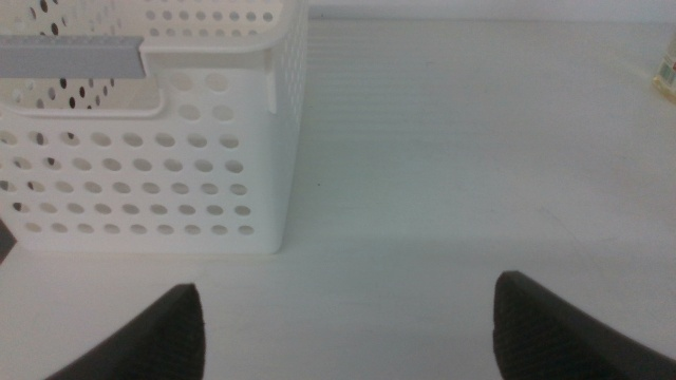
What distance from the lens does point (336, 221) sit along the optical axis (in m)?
0.32

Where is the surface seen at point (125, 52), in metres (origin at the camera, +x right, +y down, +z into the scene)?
(-0.089, -0.058, 0.202)

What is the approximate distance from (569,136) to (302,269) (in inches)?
10.17

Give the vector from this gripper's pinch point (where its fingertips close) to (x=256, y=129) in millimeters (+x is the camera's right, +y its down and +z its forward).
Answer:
(-45, -61, 119)

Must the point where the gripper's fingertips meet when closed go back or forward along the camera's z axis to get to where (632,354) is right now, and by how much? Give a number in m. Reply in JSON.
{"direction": "back", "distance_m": 0.041}

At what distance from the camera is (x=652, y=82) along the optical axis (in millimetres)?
474

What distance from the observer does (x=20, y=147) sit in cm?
24.3

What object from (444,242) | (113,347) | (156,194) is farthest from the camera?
(444,242)

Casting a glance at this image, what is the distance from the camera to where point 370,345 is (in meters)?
0.25

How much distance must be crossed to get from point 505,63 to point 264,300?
383 mm

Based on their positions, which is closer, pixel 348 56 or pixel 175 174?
pixel 175 174

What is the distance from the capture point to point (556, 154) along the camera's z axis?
38.0 cm

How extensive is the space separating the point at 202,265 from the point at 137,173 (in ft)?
0.24

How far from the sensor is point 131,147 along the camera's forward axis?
240 mm

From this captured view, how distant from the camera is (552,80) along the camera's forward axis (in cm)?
48.2

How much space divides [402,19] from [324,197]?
372 mm

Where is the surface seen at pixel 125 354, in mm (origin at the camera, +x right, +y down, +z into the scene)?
(-37, 29, 83)

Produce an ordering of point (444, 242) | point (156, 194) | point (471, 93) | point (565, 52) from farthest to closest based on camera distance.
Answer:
point (565, 52)
point (471, 93)
point (444, 242)
point (156, 194)

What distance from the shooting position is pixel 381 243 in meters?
0.31

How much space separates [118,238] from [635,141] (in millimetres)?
397

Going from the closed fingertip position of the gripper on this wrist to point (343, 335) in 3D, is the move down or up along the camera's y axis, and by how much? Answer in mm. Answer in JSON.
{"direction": "down", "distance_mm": 46}

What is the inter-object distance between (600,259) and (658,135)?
17.4 centimetres

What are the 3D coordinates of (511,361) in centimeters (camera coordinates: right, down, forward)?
(4.0, 3.9, 11.0)

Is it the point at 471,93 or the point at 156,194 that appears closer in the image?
the point at 156,194

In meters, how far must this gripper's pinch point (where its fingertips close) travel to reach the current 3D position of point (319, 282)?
0.17

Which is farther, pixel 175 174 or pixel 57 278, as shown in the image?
pixel 57 278

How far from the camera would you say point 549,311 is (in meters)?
0.09
